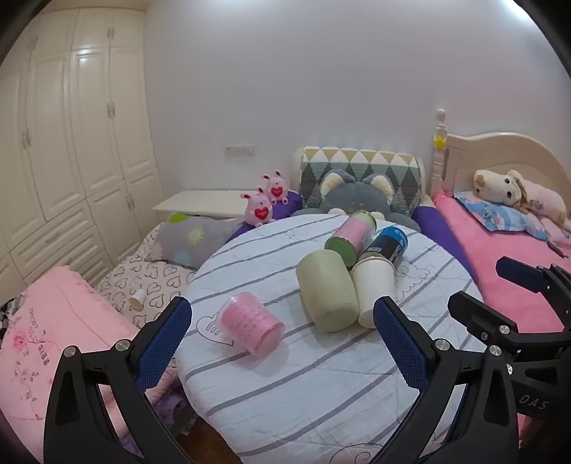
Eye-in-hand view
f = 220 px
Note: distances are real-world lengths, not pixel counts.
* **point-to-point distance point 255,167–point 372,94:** 0.910m
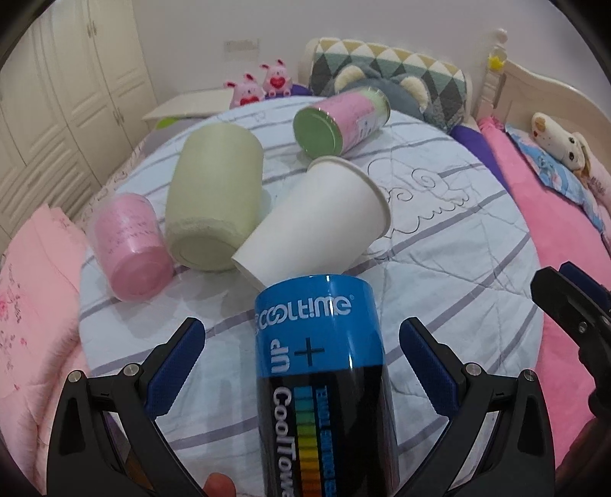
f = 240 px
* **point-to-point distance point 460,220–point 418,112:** 0.705m
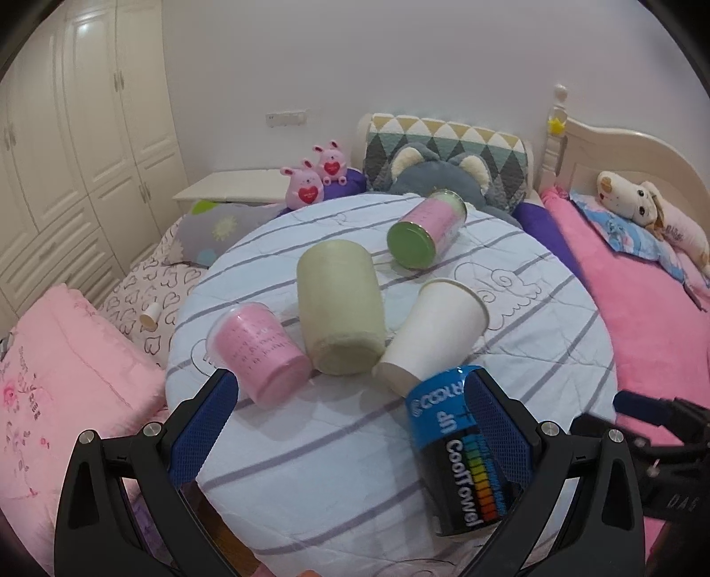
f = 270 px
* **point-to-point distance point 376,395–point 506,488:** 0.132m
